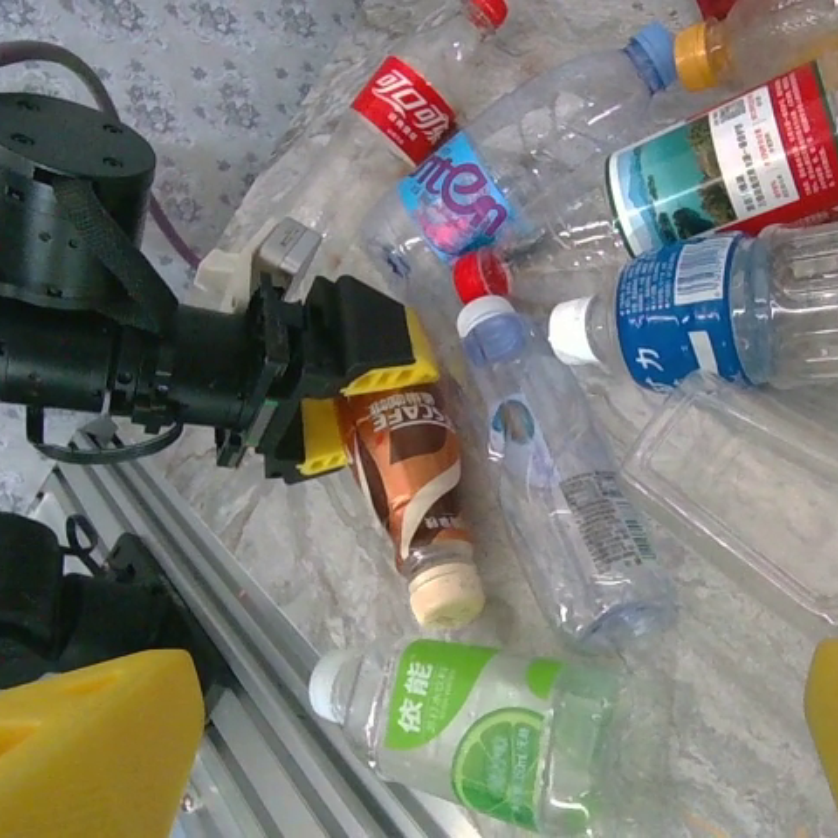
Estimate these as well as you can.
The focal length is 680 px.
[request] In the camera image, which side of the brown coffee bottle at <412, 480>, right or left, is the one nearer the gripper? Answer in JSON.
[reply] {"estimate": "right"}
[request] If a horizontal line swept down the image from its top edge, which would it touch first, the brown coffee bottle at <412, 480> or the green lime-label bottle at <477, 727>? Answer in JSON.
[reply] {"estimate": "the brown coffee bottle"}
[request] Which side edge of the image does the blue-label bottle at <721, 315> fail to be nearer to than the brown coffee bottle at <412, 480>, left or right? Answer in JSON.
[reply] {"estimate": "left"}
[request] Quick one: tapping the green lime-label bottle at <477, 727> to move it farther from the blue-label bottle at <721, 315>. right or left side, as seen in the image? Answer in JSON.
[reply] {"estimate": "right"}
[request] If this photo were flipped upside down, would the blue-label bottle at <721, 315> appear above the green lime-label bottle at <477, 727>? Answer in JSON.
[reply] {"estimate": "no"}
